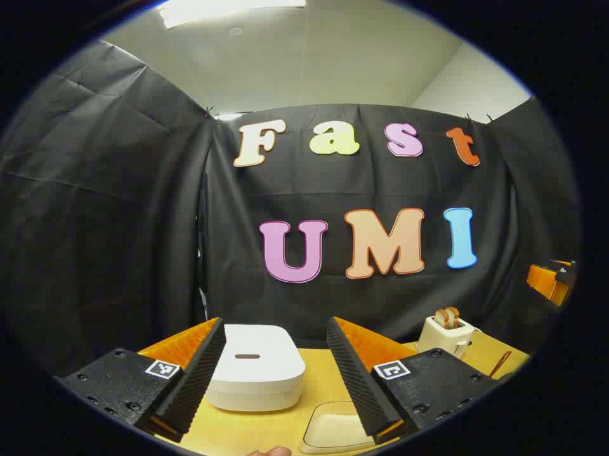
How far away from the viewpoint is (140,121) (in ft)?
1.472

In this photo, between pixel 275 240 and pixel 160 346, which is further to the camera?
pixel 275 240

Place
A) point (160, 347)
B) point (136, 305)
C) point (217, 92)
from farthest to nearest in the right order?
point (217, 92) → point (136, 305) → point (160, 347)

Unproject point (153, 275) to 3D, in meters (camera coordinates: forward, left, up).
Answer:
(0.576, 0.549, -0.203)

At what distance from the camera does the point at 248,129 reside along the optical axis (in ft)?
3.270

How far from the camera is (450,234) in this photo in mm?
730

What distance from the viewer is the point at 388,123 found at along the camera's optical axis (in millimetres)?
871

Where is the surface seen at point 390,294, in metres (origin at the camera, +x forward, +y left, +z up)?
(0.748, -0.365, -0.309)

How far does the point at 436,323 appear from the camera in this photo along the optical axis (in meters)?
0.502

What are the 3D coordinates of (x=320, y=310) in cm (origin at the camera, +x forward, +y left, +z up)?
(79.0, -7.4, -39.1)

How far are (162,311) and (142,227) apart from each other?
383 millimetres

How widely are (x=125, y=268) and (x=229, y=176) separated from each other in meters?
0.692

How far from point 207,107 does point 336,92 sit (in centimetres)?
124.2

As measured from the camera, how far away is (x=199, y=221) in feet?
2.813

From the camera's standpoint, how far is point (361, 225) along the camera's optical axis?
2.644 ft

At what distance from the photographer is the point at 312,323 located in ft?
2.574

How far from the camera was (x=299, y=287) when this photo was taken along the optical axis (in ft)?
2.688

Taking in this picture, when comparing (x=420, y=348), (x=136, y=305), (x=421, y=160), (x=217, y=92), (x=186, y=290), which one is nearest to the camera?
(x=136, y=305)

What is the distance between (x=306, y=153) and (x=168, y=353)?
0.966 metres

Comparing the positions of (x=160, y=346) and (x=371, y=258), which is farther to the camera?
(x=371, y=258)

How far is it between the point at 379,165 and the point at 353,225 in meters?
0.342

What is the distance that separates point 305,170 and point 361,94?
155.7 centimetres

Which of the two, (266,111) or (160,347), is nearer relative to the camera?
(160,347)
